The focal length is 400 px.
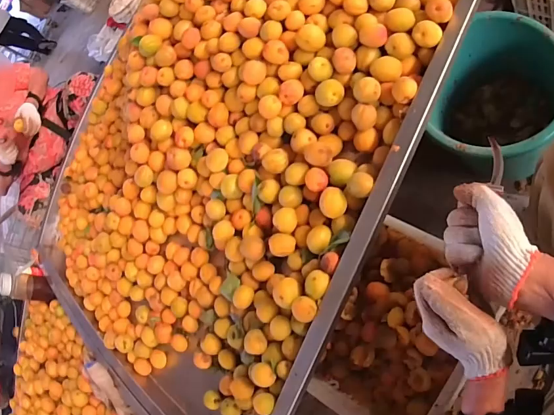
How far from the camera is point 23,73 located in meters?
1.237

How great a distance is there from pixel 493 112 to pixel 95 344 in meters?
1.026

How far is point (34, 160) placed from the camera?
4.219 ft

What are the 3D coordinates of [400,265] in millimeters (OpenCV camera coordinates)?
(209, 99, 657)

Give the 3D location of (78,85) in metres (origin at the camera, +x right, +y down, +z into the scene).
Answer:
(-0.692, -0.418, 1.212)

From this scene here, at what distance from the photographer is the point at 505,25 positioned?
62.1cm

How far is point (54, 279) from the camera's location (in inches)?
38.14

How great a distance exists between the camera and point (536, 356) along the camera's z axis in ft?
0.970

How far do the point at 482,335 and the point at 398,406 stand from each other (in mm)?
363

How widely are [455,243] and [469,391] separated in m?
0.153

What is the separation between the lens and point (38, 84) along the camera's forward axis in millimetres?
1206

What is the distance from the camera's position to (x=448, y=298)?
0.328 meters

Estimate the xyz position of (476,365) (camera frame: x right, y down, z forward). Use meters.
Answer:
(0.186, 0.151, 0.327)

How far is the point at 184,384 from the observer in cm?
68.5

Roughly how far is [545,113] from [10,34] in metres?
5.475

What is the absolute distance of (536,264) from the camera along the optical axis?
298 mm
